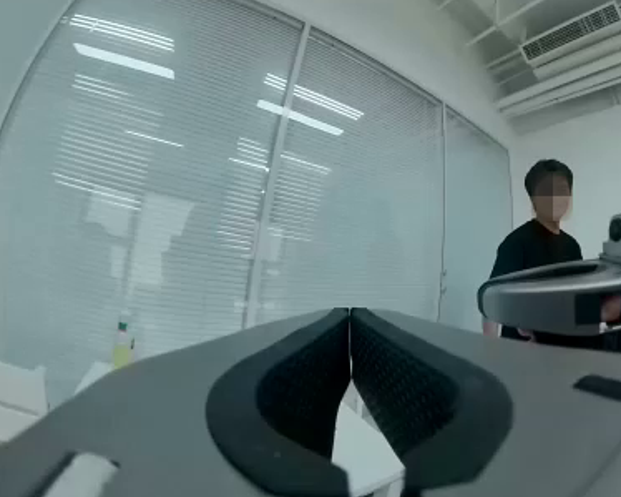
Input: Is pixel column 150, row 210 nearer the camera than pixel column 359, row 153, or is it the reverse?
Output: pixel column 150, row 210
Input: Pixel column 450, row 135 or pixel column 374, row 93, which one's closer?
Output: pixel column 374, row 93
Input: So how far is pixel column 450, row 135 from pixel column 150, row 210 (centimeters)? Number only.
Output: 177.4
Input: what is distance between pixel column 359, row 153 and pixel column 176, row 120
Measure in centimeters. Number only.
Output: 83.0
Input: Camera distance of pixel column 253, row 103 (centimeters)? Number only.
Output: 93.4
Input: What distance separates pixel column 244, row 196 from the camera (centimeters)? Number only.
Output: 96.3
